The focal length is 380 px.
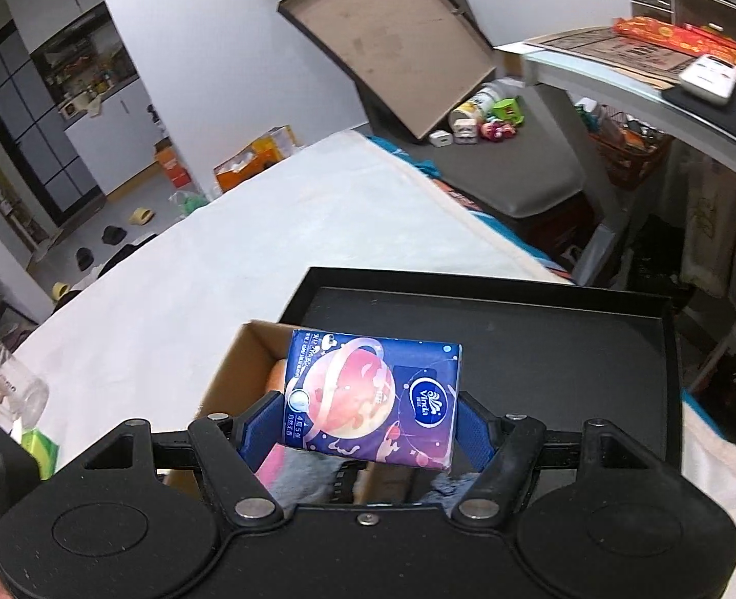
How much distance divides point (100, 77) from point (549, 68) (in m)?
3.135

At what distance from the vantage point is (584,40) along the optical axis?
0.298 metres

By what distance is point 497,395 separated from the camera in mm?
327

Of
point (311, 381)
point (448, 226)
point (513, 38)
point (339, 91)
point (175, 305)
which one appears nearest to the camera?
point (311, 381)

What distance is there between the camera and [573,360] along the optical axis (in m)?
0.322

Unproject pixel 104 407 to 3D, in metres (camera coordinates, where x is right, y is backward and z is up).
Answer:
(-0.388, -0.447, -0.157)

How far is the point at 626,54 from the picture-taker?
0.258 meters

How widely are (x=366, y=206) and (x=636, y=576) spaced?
0.568 meters

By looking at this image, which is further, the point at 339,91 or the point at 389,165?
the point at 339,91

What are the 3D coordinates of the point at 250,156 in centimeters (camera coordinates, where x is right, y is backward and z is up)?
(-47.0, -140.0, 57.4)

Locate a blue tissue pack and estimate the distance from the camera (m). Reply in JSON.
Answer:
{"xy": [373, 394], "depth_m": 0.123}

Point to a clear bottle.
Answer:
[4,384]

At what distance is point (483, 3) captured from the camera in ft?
2.376

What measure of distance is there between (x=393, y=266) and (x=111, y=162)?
273.2 cm

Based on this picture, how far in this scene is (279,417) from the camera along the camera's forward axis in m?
0.122

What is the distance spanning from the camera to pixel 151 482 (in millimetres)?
57

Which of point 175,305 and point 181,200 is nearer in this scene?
point 175,305

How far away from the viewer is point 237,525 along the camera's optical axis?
0.051 meters

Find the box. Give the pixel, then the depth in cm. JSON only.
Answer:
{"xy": [234, 374], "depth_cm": 31.6}

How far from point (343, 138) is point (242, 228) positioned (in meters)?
0.298
